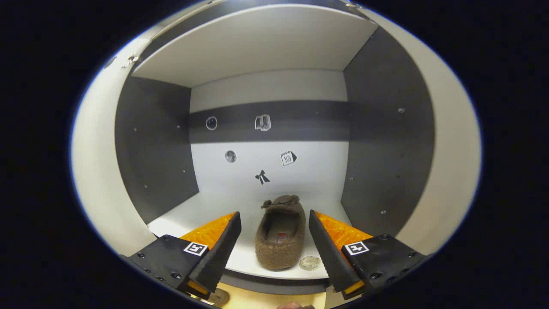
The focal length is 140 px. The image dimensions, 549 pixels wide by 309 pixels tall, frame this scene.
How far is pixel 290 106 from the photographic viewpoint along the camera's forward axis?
13.74 inches

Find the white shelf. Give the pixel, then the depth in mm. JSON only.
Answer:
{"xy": [193, 219], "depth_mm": 284}

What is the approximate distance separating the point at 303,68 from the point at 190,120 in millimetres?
421

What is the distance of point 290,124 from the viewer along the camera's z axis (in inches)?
14.18

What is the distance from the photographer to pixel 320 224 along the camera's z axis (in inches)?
4.32

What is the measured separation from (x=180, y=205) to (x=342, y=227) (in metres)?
0.453

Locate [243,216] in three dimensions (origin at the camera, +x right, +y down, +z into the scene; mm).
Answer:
(-84, 178, 324)

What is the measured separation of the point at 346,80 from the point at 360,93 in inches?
4.04

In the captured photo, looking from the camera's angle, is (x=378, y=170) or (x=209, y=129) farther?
(x=209, y=129)

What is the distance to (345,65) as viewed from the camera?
9.98 inches

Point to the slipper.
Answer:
[281, 231]

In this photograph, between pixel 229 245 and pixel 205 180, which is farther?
pixel 205 180

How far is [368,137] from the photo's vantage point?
8.45 inches

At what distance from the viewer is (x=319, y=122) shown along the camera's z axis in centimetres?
34.6

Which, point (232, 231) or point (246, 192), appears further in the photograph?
point (246, 192)

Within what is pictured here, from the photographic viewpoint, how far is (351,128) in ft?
1.024

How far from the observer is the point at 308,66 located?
299 mm

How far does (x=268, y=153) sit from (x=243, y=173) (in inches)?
4.23

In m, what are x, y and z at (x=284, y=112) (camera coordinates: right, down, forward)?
(0.025, -0.141, 0.355)
